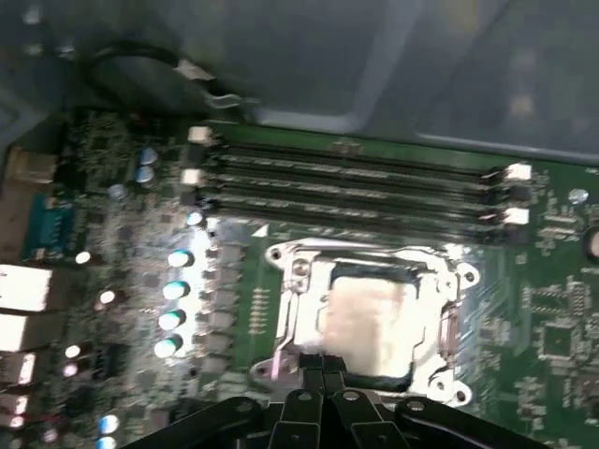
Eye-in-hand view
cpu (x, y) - column 370, row 319
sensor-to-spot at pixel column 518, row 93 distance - 5 in
